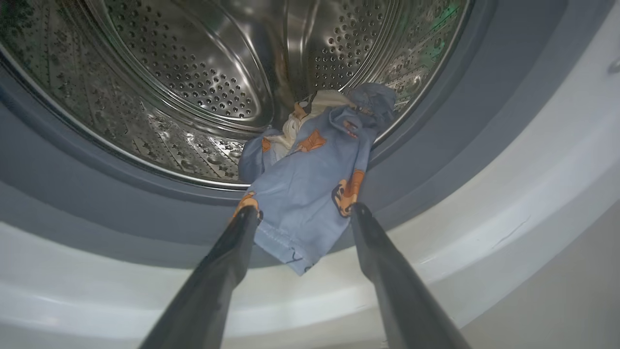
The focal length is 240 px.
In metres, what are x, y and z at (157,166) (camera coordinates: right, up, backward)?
(-0.131, 0.002, -0.201)

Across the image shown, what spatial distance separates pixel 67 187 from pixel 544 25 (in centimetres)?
25.5

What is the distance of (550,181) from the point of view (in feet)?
0.480

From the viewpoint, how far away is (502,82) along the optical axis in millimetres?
114

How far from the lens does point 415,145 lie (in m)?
0.162

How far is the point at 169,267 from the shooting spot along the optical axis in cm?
16.0

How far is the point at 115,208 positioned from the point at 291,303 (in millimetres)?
160

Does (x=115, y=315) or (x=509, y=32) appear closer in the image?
(x=509, y=32)

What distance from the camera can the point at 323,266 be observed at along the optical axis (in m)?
0.200

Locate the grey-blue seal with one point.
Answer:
(72, 194)

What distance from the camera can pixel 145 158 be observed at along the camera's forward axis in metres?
0.199

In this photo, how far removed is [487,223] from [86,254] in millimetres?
276

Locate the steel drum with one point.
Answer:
(194, 72)

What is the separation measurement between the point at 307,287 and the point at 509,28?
0.225m

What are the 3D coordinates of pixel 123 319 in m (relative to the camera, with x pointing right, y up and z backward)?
(-0.152, -0.123, -0.184)

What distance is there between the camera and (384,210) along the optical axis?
6.01 inches

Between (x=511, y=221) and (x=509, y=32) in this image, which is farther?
(x=511, y=221)

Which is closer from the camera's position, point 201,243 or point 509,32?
point 509,32

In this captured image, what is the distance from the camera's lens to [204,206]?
193 mm
